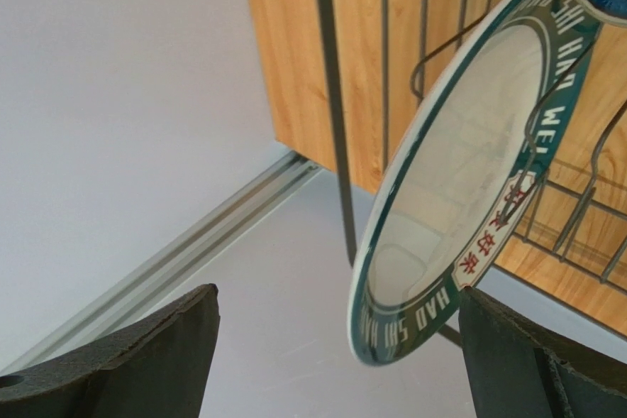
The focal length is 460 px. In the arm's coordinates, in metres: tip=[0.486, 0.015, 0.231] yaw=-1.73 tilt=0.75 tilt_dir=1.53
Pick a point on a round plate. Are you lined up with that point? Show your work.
Round plate: pixel (435, 235)
Spot straight below the gripper: (370, 272)
Error right in the image ≈ -0.016 m (as if seen from straight overhead; perspective puts the point's pixel right of the landing spot)
Error up in the image ≈ -0.070 m (as if seen from straight overhead; perspective puts the point's pixel above the landing spot)
Image right, in the arm's axes = (cos(yaw), sin(yaw)) = (cos(-1.73), sin(-1.73)) = (-0.159, -0.987)
Image up, in the arm's axes = (-sin(yaw), cos(yaw)) = (0.987, -0.159)
Move = error right × image right + error up × image up = -0.016 × (-0.159, -0.987) + (-0.070) × (0.987, -0.159) = (-0.067, 0.027) m
Goal = tip + move = (0.486, 0.015) + (-0.067, 0.027) = (0.419, 0.042) m
Length of the move = √((-0.067)² + 0.027²) = 0.072 m
Lined up (within 0.02 m)? 0.072 ≥ 0.02, so no
